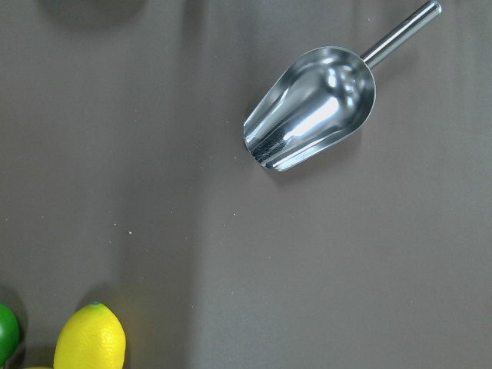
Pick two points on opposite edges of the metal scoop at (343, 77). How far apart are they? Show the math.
Actual span ≈ 8.3 cm
Edges: (315, 49), (372, 106)
Apparent span = √((372 − 315)² + (106 − 49)²) = 81 px
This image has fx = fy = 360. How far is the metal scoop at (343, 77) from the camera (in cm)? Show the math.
Distance = focal length × actual span ÷ apparent span = 360 × 8.3 ÷ 81 = 36.9 cm
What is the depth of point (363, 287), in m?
0.392
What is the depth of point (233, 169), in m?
0.399
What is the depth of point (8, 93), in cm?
40.4
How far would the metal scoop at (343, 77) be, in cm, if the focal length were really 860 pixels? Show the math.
Distance = focal length × actual span ÷ apparent span = 860 × 8.3 ÷ 81 = 88.1 cm
